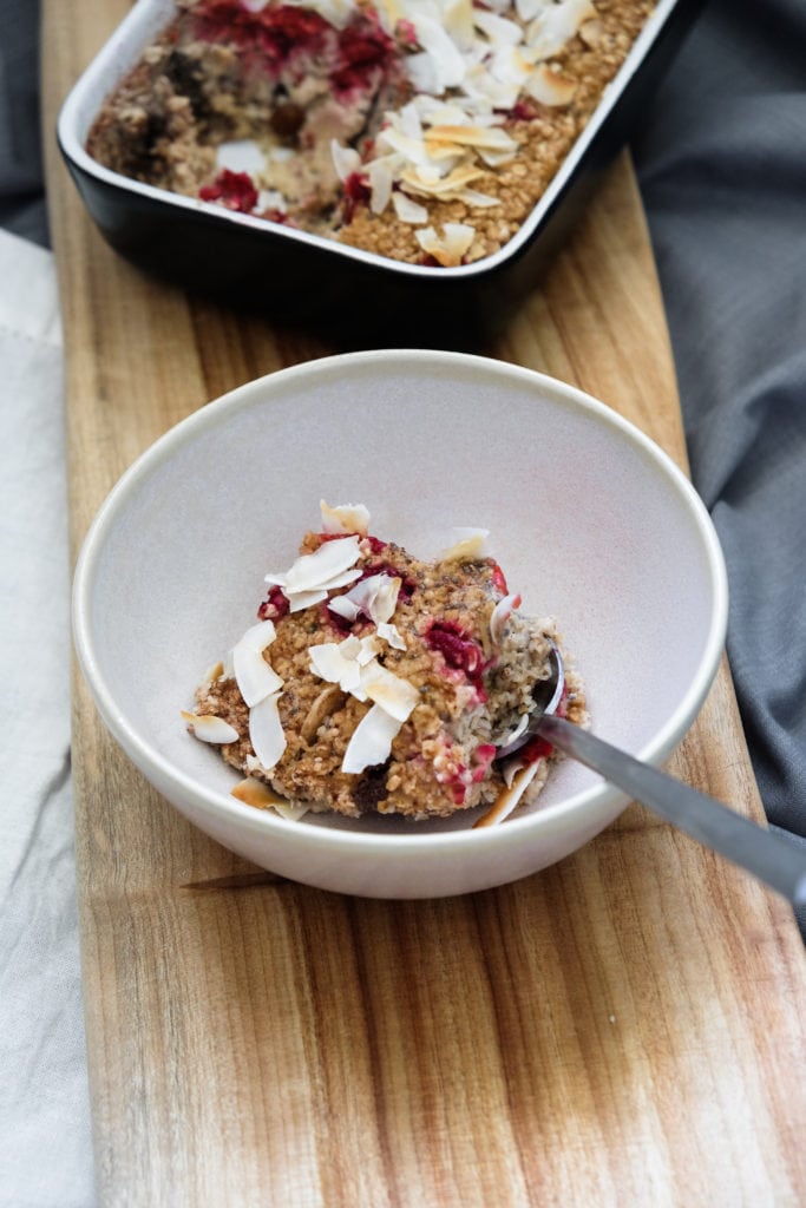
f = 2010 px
**Determine whether the baked oatmeal portion at (380, 681) or pixel (290, 93) is closer to the camera.**
The baked oatmeal portion at (380, 681) is the nearer one.

**please estimate depth for pixel (204, 632)**
50.7 cm or so.

**What's the depth to the toasted coconut chip at (319, 565)?**
The toasted coconut chip at (319, 565) sits about 48.5 cm away.

**I want to know how far the white ceramic bowl at (412, 491) is from the camera.**
Maybe 52.8 cm.

**How far into the scene is pixel (251, 419), counting from the camera?**
Approximately 51.0 cm.

**I'm wondering how far the white ceramic bowl at (412, 491) is from the toasted coconut chip at (319, 565).**
Best guess: 5.3 cm.

**Pixel (51, 560) is how far from the camera?**
Estimated at 57.5 cm.

**Quick check: how far is the baked oatmeal portion at (380, 681) from pixel (51, 560)?**
The distance is about 15.3 cm.

